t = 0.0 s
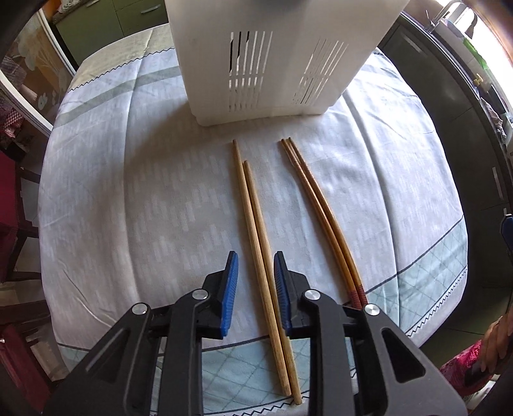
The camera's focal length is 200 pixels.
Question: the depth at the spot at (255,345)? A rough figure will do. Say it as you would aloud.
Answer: Thirteen centimetres.

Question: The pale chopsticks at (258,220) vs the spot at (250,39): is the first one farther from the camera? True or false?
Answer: True.

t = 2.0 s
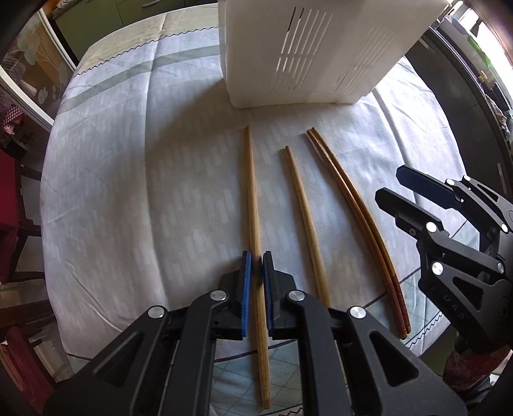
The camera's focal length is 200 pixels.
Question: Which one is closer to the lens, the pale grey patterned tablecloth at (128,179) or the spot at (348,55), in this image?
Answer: The spot at (348,55).

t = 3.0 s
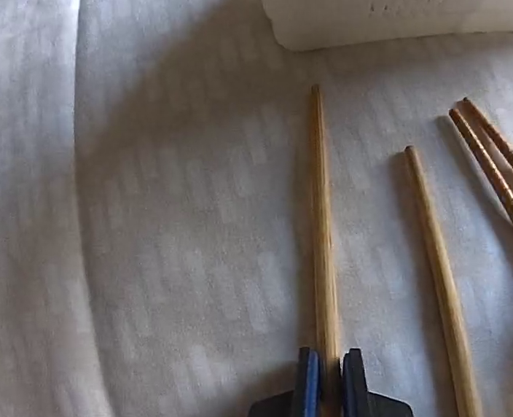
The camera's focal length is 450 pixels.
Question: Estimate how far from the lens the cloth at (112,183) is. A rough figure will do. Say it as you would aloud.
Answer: Fourteen centimetres.

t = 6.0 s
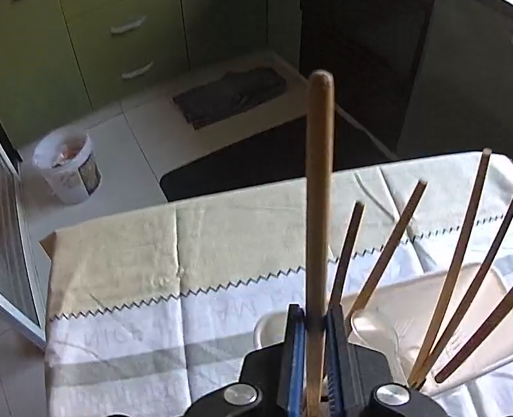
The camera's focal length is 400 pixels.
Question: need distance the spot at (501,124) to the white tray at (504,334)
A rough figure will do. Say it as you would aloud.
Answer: Eighty-nine centimetres.

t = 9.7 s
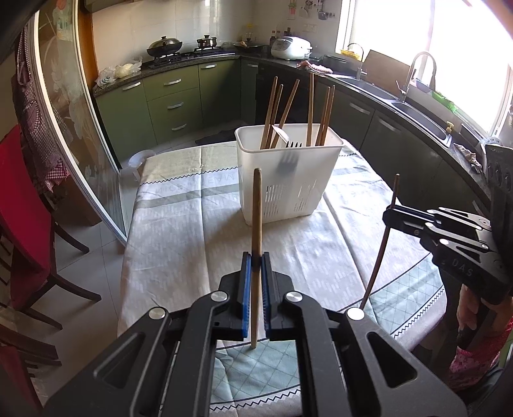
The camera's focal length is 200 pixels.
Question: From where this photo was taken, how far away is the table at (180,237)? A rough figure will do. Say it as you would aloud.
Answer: Thirty-two centimetres.

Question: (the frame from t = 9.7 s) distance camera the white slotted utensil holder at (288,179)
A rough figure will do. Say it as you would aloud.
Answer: Twenty-seven centimetres.

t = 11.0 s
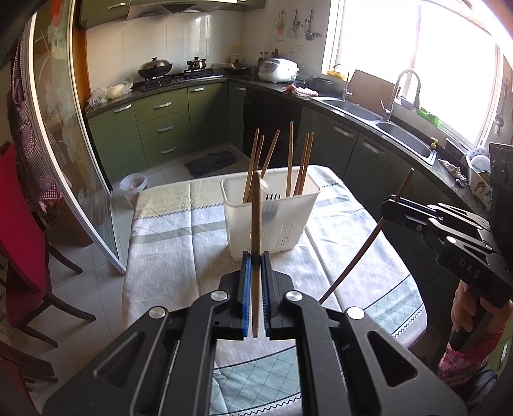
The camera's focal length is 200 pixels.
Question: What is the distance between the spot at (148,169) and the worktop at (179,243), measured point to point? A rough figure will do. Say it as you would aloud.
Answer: One hundred fifty-eight centimetres.

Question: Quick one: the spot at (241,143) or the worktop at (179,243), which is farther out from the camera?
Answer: The spot at (241,143).

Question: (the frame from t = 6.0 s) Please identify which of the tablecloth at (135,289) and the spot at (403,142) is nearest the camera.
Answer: The tablecloth at (135,289).

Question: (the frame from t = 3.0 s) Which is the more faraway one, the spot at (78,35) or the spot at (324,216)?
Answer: The spot at (78,35).

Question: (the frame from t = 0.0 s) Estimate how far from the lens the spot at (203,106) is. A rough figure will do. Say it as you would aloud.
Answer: Thirteen centimetres.

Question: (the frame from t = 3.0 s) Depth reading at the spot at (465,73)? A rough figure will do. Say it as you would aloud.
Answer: Fourteen centimetres.

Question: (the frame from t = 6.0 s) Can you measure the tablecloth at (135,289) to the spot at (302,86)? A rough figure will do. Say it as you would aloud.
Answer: One hundred fifty-five centimetres.

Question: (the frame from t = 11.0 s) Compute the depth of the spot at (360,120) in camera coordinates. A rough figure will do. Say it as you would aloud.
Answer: Eighty-six centimetres.

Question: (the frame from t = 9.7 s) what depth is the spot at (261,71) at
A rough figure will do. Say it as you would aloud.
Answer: One hundred twenty-six centimetres.

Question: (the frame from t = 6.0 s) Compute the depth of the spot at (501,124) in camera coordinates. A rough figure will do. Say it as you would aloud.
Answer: Eighty-seven centimetres.

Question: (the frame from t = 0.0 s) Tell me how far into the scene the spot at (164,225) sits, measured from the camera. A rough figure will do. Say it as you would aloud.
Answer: Fourteen centimetres.

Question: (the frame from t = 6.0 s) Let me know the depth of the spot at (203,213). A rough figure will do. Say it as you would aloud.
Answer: Forty-four centimetres.

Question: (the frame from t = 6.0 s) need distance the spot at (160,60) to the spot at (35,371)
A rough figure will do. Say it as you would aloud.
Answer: One hundred thirty-one centimetres.

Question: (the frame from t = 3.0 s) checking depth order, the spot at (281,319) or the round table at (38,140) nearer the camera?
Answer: The spot at (281,319).

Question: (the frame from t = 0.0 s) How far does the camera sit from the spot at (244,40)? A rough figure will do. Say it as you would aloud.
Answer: Eight centimetres.

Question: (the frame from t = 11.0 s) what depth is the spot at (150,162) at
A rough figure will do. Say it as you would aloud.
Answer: One hundred sixty-one centimetres.

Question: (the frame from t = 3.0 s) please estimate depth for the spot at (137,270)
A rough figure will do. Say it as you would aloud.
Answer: Fourteen centimetres.

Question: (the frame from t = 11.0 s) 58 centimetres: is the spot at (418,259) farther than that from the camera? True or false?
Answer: True.

